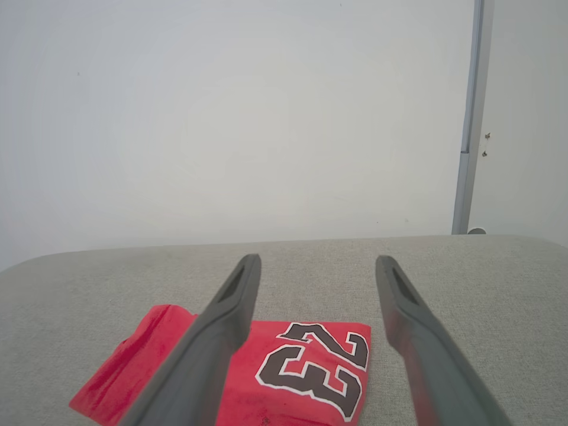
Say the depth of the surface at [482, 357]. Tell me briefly. Answer: I'd say 239 mm.
Depth ordering question: the surface at [413, 318] in front of the surface at [47, 243] relative to the camera? Answer: yes
Is the camera more than 360 mm away from the surface at [407, 58]? Answer: yes
I'd like the distance from the camera to the surface at [523, 200]. Tell me briefly. Answer: The surface at [523, 200] sits about 592 mm away.
The surface at [126, 398] vs the surface at [260, 193]: is the first one nearer the camera? Answer: yes
